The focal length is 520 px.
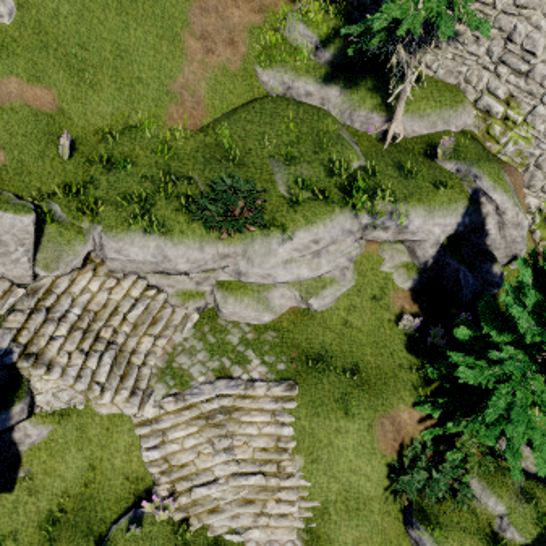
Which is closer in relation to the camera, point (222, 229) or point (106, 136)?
point (222, 229)

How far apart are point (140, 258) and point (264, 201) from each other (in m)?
3.72

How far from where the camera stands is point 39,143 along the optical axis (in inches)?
589

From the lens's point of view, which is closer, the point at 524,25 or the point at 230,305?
the point at 230,305

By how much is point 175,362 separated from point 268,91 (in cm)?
1009

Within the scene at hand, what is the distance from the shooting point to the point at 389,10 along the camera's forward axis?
14.0 meters

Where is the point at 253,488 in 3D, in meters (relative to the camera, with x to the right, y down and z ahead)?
(-0.51, 5.59, 12.67)

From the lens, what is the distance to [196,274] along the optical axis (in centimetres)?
1507

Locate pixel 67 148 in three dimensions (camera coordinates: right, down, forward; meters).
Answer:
(-5.65, -3.29, 14.88)

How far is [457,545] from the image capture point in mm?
11999

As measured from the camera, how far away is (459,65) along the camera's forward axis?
17.9 meters

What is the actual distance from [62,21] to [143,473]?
13.1 meters

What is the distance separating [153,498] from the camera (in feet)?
39.5

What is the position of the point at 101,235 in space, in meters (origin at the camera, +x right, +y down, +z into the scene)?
(-4.52, -0.88, 13.90)

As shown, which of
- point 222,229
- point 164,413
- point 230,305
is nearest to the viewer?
point 164,413

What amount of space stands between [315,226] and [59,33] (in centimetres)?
944

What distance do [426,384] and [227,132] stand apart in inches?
377

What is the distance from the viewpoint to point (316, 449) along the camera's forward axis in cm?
1293

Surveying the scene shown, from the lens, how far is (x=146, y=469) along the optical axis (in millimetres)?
12746

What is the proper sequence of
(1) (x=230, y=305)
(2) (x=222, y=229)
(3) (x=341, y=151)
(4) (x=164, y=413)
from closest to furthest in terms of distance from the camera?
1. (4) (x=164, y=413)
2. (2) (x=222, y=229)
3. (1) (x=230, y=305)
4. (3) (x=341, y=151)

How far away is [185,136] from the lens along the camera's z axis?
55.1 ft

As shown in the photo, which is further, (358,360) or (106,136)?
(106,136)

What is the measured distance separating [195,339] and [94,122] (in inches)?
283
